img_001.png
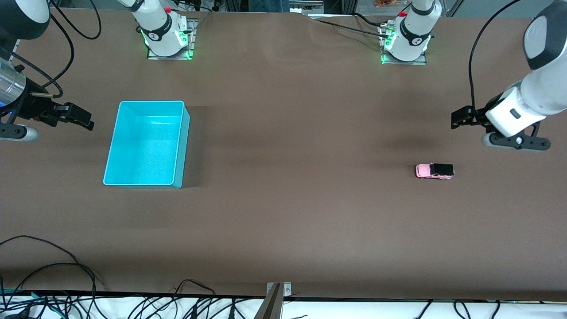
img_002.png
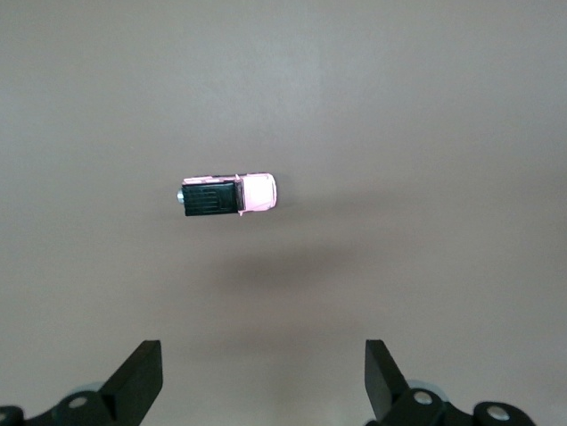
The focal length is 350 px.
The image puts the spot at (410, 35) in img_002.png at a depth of 16.7 inches.
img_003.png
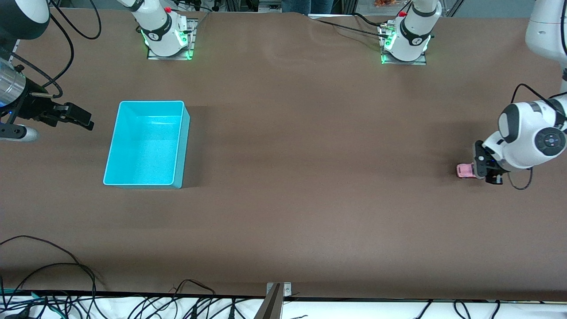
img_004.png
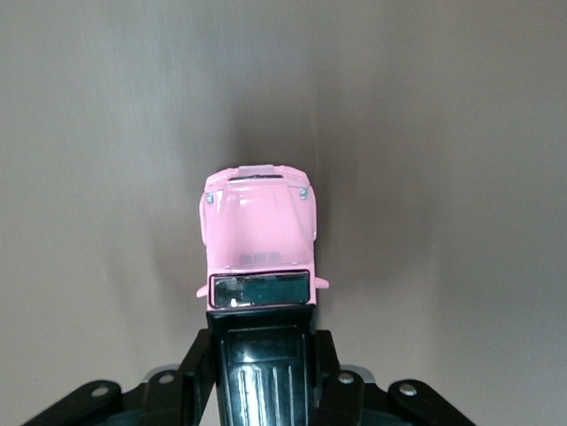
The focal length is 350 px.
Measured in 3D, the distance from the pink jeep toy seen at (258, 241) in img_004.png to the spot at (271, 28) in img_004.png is 3.7 inches.
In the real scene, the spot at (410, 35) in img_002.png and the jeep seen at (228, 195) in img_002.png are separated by 11.8 inches, point to point.
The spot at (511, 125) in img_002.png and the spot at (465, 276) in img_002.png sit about 8.6 inches from each other.
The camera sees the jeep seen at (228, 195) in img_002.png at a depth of 17.0 inches.
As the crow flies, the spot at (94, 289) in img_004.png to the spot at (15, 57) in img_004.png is 4.4 inches.
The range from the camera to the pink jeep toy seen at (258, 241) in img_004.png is 5.4 inches.
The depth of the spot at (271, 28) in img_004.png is 6.0 inches.
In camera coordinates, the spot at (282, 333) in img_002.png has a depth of 20.6 inches.
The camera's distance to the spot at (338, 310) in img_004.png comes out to 7.5 inches.
